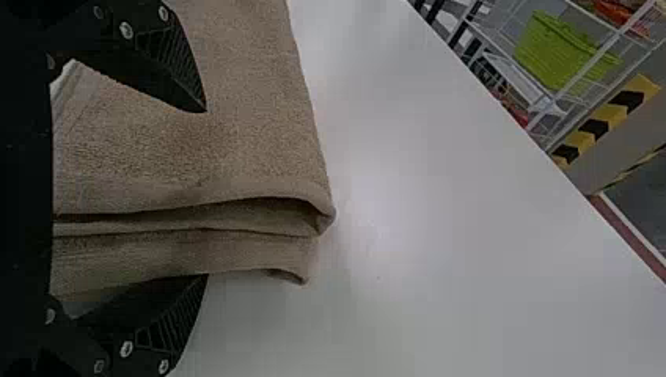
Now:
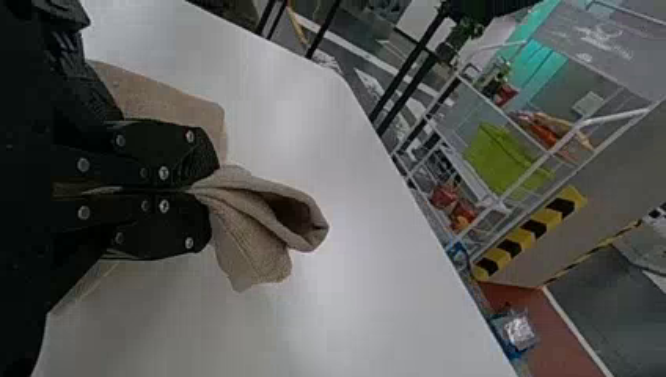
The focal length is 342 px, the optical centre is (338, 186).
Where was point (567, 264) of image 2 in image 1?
[630, 165]
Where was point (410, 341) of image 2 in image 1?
[510, 205]
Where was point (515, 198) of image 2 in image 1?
[576, 93]
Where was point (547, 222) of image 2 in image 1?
[609, 119]
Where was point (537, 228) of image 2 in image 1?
[598, 128]
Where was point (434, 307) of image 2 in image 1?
[526, 177]
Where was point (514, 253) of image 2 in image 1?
[570, 159]
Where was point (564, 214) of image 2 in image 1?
[630, 108]
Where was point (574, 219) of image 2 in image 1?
[641, 112]
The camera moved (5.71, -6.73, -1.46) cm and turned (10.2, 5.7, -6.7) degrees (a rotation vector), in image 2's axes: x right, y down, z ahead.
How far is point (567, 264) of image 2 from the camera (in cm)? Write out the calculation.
In image 1: (630, 165)
Lens distortion: small
Corrected for the turn = (630, 165) rotated by (-10.2, -5.7, 6.7) degrees = (576, 256)
Parallax in x = 576 - 567 = 9 px, too small to triangulate
Depth by eye: about 240.9 cm
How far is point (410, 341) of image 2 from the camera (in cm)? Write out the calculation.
In image 1: (510, 205)
Lens distortion: small
Corrected for the turn = (510, 205) rotated by (-10.2, -5.7, 6.7) degrees = (467, 283)
Parallax in y = 283 - 341 = -58 px
Pixels from centre = 283 - 186 = 97 px
Depth = (focal length * move down - pixels from centre * move ahead) / parallax = (342 * (-6.73) - 97 * (-1.46)) / (-58) = (-2301.66 - (-141.62)) / (-58) = -2160.04 / (-58) = 37.2 cm
